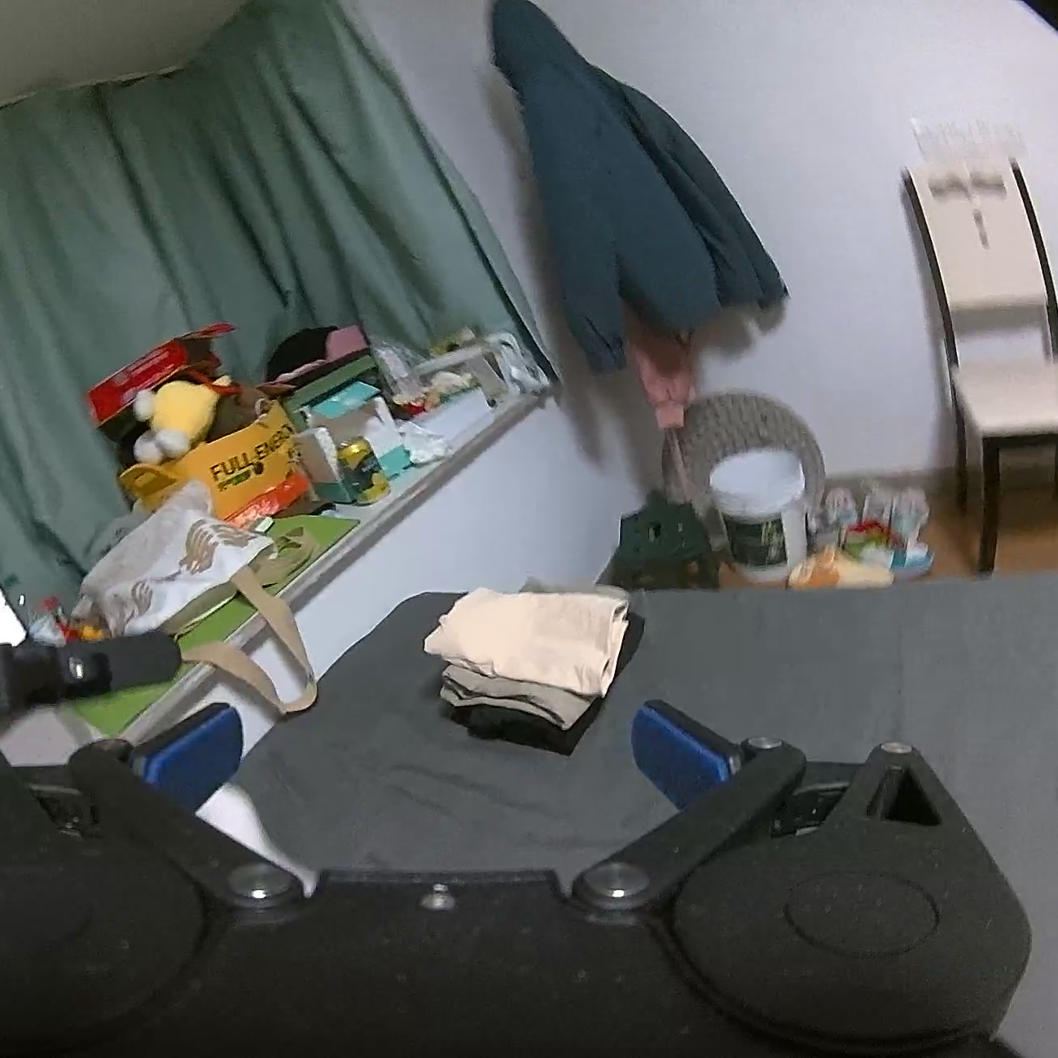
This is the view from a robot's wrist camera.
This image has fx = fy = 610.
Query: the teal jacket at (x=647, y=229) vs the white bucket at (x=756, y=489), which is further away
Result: white bucket
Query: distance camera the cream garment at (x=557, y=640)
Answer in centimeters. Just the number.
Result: 66.4
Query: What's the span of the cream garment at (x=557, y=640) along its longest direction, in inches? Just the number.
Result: 8.0
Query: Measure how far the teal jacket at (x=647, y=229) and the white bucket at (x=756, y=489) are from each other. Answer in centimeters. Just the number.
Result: 65.3
